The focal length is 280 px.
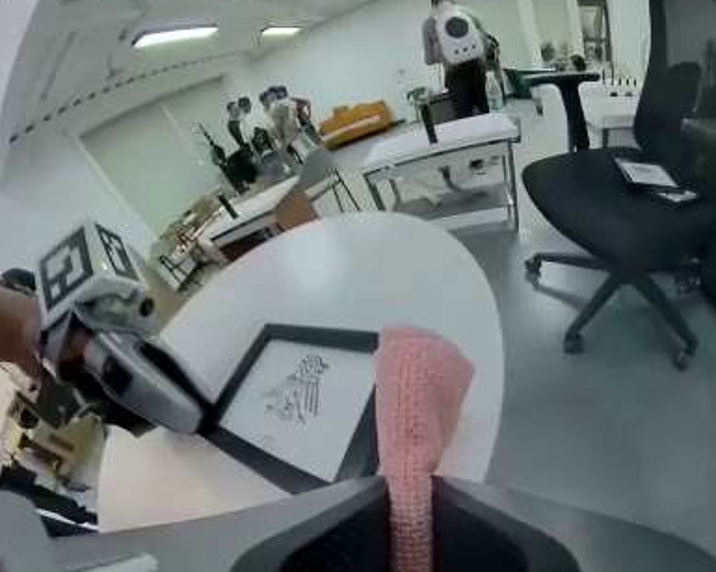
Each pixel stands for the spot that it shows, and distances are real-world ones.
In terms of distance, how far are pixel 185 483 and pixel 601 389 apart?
1.00 meters

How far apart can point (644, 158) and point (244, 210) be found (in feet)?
6.57

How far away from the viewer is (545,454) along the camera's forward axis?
580mm

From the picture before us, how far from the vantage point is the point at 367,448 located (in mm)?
137

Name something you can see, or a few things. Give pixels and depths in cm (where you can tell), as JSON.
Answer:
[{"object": "cloth", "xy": [417, 387], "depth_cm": 8.9}, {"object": "black chair", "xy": [655, 168]}]

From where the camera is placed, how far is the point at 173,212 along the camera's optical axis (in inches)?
162.06

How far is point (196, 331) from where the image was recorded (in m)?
0.36

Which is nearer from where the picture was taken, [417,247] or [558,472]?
[417,247]

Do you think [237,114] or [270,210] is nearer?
[270,210]

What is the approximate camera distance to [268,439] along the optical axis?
17.2cm

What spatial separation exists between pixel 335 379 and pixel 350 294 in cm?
9.1

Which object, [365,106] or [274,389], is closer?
[274,389]

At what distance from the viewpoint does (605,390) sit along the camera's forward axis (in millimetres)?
606

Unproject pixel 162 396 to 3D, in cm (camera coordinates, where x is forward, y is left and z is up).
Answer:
(18.4, 14.9, -7.5)

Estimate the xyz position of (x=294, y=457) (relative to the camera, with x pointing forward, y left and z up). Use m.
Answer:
(0.154, 0.043, -0.104)

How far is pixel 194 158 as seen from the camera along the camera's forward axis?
4.50 meters

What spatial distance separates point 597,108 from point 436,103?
7.836ft

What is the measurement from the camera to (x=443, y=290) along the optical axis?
0.21m
